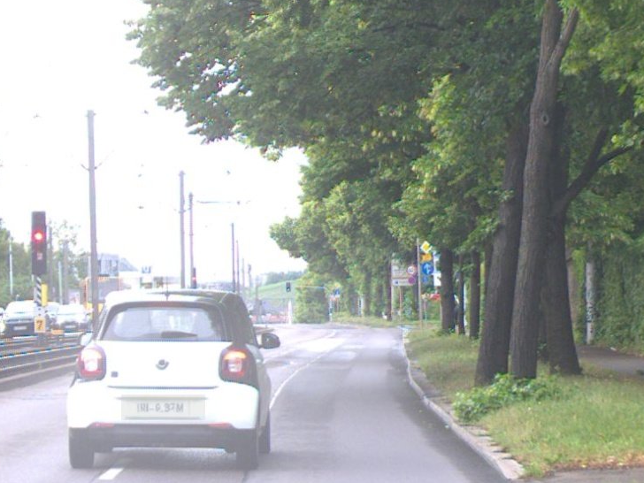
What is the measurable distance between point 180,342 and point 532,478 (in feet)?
10.1

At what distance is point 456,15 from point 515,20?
5852mm

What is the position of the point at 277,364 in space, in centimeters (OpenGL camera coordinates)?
(-38, -103, -2556)

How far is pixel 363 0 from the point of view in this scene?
39340 millimetres

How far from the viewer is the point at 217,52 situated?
155ft

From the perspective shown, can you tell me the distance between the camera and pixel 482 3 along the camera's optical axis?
43.7 metres

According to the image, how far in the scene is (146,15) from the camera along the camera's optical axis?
44.8 m

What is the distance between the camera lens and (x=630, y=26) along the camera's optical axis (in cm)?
3454

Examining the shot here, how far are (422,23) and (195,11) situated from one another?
10.8ft

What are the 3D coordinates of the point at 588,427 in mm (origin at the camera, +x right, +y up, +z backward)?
(2368, -1644, -26909)

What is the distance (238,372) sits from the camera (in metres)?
24.9

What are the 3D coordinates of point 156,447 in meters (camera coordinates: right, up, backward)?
(-1.38, -1.70, -25.11)

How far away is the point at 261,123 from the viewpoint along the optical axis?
47187 mm

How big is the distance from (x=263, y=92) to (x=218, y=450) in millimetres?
18827

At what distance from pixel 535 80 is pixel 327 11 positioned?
3.08m

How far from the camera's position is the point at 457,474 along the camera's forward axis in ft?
82.4

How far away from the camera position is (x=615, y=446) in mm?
25637
